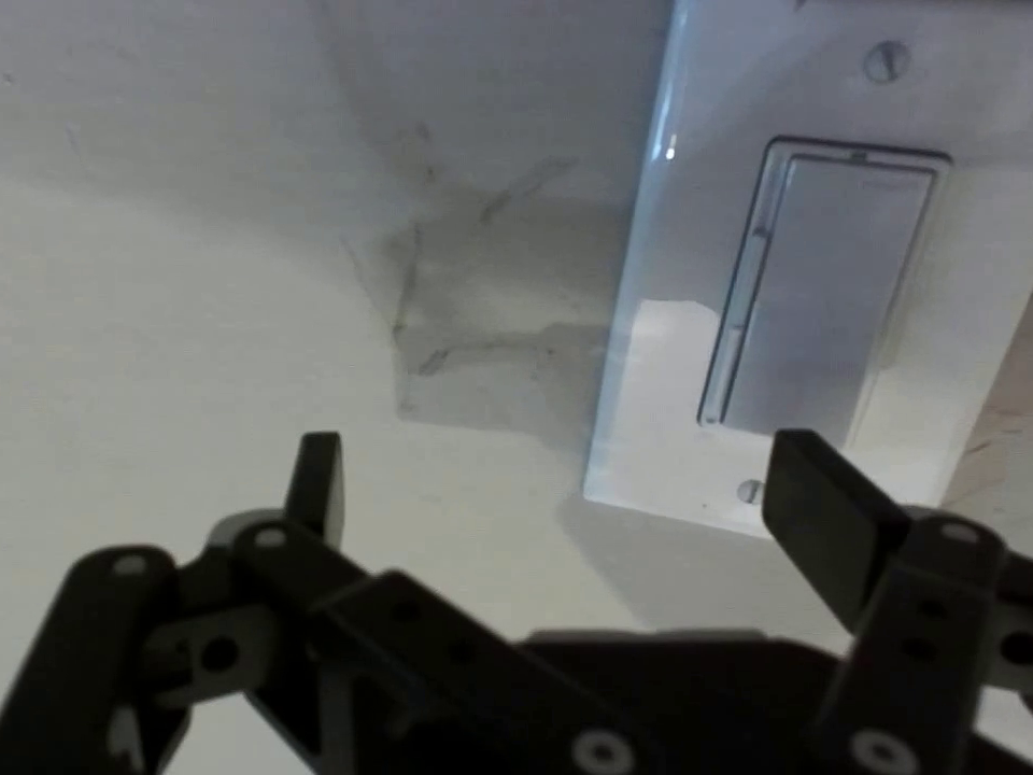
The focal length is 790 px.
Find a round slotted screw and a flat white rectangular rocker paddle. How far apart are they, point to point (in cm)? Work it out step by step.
Round slotted screw: pixel (886, 60), depth ≈ 14.7 cm
Flat white rectangular rocker paddle: pixel (833, 296), depth ≈ 16.5 cm
Offset in the image plane ≈ 4.2 cm
Depth offset = 16.5 - 14.7 = 1.8 cm
Distance = sqrt(offset in the image plane^2 + depth offset^2) = sqrt(4.2^2 + 1.8^2) = 4.6 cm
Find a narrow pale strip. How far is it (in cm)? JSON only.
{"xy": [737, 322], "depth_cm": 17.3}
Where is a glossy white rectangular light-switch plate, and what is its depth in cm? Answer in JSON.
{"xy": [968, 269], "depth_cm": 15.7}
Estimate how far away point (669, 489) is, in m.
0.20
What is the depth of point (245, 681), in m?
0.12
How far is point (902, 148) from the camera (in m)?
0.15
